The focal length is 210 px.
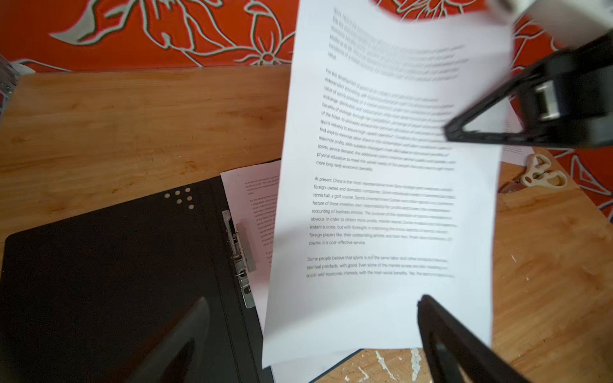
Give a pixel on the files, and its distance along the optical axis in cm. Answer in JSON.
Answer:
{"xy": [382, 199], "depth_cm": 20.2}

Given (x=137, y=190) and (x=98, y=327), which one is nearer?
(x=98, y=327)

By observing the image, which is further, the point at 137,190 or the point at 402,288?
the point at 137,190

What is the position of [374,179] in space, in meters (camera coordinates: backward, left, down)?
(-0.200, -0.060, -0.005)

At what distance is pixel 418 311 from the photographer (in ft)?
0.32

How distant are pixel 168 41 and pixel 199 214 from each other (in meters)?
0.36

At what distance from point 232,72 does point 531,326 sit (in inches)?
27.95

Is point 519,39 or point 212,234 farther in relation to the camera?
point 519,39

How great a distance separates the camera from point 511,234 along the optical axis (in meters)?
0.41

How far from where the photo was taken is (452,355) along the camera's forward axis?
7.6 centimetres

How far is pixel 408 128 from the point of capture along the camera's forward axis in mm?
207

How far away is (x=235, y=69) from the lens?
1.647 ft

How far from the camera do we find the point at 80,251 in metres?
0.29

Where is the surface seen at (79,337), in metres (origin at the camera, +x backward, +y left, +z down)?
(-0.251, 0.271, 0.167)

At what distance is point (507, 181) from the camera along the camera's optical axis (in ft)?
1.54

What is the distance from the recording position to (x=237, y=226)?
0.32 metres

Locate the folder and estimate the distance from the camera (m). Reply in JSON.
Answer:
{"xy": [99, 265], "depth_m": 0.286}

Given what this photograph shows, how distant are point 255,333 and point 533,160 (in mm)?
671

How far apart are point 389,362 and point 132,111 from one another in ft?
1.90
